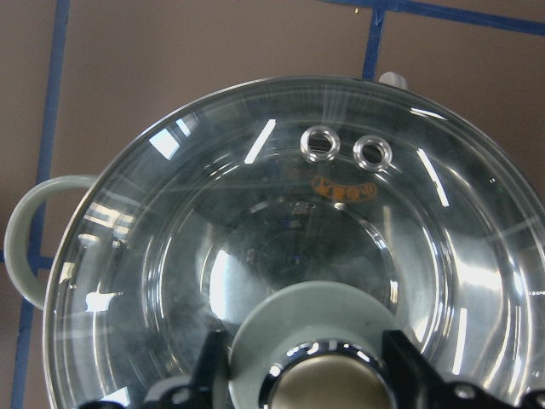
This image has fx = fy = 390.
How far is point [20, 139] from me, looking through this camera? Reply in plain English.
The camera is separated from point [20, 139] by 30.6cm.
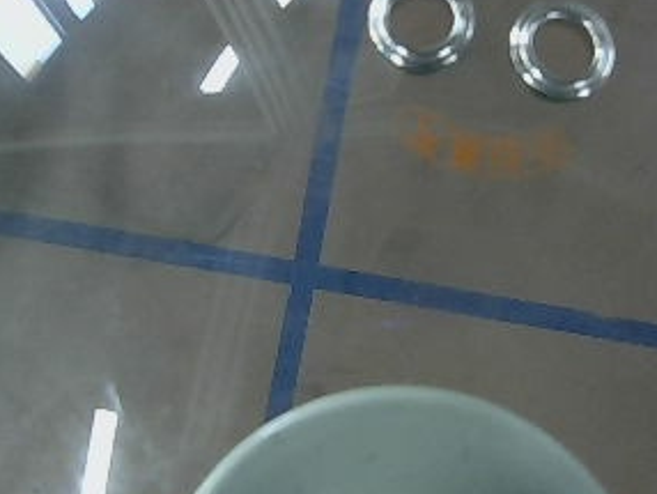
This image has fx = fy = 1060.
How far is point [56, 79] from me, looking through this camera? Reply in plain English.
The camera is separated from point [56, 79] by 20.0cm.
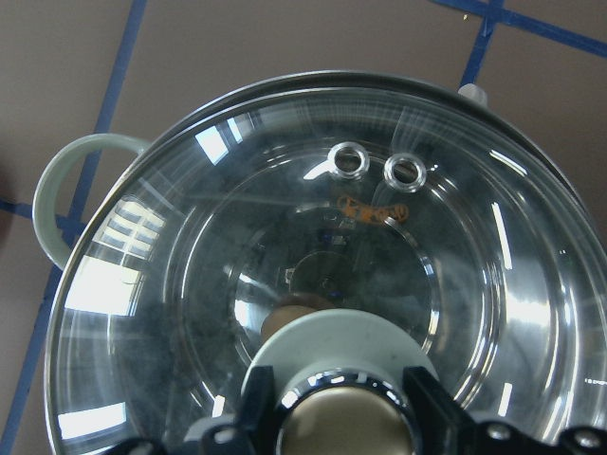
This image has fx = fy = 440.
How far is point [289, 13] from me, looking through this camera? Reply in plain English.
The camera is separated from point [289, 13] by 31.1cm.
